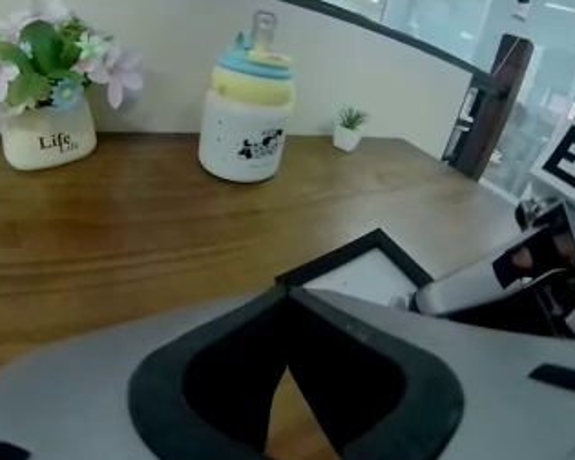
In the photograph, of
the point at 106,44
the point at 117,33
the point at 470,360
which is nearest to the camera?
the point at 470,360

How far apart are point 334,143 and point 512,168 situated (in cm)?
323.0

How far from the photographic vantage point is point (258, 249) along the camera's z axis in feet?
0.896

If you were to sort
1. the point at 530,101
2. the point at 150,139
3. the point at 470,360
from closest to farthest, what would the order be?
the point at 470,360 < the point at 150,139 < the point at 530,101

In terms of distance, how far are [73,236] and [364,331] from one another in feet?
0.844

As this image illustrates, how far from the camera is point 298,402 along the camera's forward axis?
173mm

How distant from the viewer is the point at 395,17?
2878 mm

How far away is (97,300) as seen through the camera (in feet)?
0.611

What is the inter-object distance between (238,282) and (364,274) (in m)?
0.109

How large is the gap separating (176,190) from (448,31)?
13.260ft

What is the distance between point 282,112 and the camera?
313mm

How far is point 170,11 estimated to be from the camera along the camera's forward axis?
295mm

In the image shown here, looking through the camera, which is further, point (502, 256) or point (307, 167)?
point (307, 167)

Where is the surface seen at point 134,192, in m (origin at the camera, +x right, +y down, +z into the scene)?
(-0.175, -0.036, 0.288)

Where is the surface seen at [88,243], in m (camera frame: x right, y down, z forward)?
(-0.177, 0.021, 0.219)

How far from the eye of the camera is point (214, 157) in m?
0.332

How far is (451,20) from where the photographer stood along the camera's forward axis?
2539 millimetres

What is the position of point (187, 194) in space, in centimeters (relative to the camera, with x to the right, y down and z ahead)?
(-11.8, -3.9, 31.1)

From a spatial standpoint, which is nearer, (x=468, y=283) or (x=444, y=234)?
(x=468, y=283)

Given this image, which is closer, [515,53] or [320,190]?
[320,190]

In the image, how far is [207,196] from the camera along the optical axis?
12.48 inches

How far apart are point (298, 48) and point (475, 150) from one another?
1.206 m

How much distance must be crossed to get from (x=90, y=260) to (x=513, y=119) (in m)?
3.696
